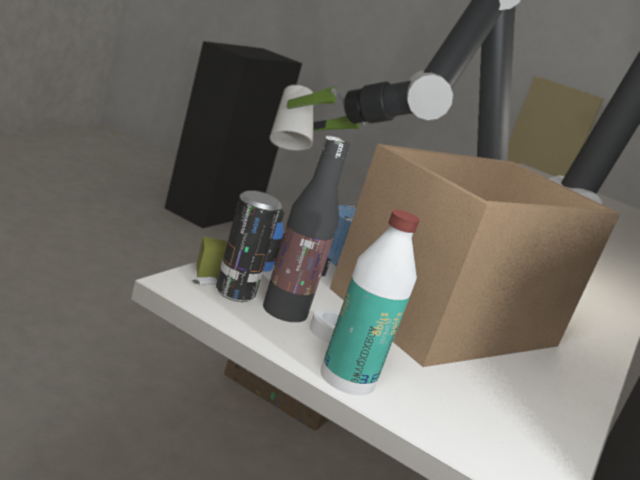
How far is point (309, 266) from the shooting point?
0.86 meters

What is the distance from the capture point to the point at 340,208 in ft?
3.71

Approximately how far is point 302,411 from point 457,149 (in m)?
2.02

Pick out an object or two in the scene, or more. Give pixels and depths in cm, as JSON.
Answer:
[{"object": "cup", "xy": [293, 122], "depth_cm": 128.5}, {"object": "bottle", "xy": [372, 309], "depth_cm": 73.7}]

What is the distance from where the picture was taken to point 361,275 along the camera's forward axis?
0.74 m

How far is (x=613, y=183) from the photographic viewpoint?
136.97 inches

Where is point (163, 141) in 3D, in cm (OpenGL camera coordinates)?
(-95.7, 60.2, -434.2)

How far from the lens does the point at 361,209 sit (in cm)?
96.8

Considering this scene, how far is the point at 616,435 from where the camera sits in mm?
2230

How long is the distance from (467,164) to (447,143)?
273.8 cm

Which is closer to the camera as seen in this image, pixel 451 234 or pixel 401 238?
pixel 401 238

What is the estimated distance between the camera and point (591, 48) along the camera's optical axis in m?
3.38

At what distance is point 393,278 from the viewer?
72.5 centimetres

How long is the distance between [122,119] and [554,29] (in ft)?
8.43

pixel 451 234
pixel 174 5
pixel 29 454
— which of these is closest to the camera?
pixel 451 234

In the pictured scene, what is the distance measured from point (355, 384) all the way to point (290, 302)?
15.3 cm

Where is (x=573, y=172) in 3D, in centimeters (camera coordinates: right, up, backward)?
(39.7, 10.6, -111.2)
